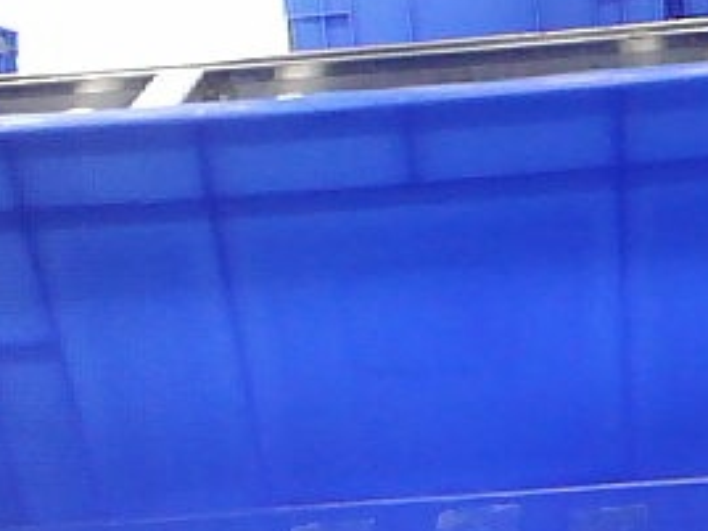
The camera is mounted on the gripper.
[request] What distance separates the point at x=624, y=402 from the camera?
a. 469 millimeters
b. 4261 millimeters
c. 2042 millimeters
d. 979 millimeters
[reply] a
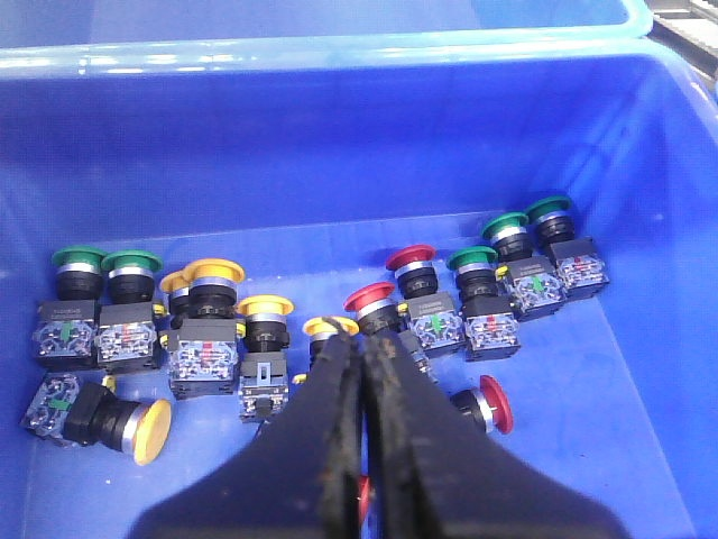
[request] What distance separates the point at x=543, y=197 from the camera?
a. 760 millimeters
b. 447 millimeters
[reply] b
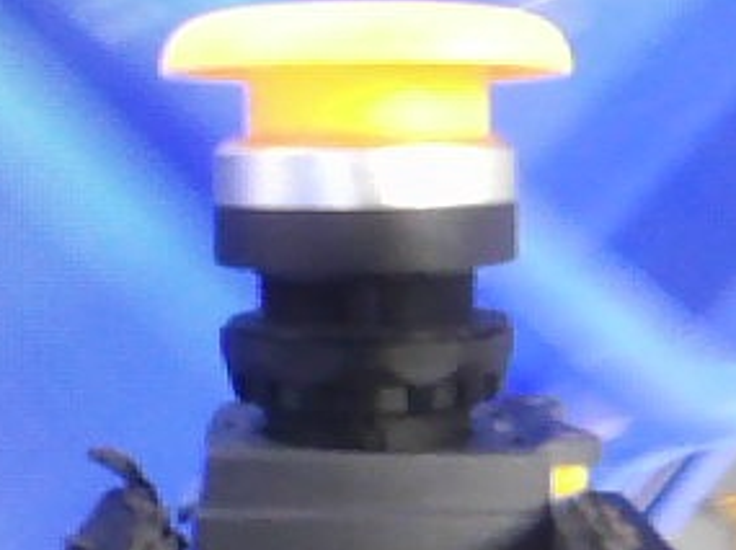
[request] What distance separates the point at x=677, y=1 from the camera?
a. 224 millimeters
b. 485 millimeters
[reply] b
